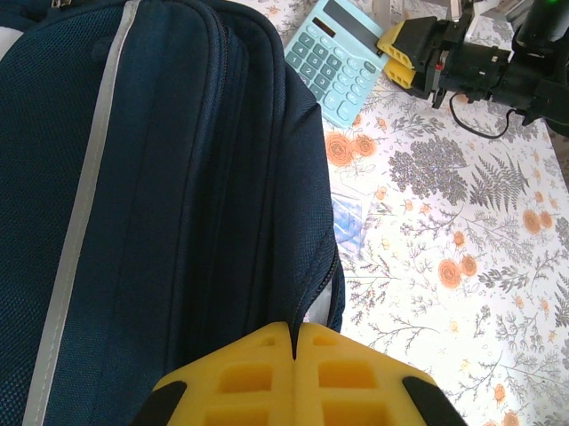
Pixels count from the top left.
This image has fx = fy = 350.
In this image, the depth of the spot at [190, 173] is roughly 5 in.
Of the spot at [132, 297] and the spot at [537, 341], the shallower in depth is the spot at [132, 297].
The camera is separated from the spot at [475, 252] by 19 in.
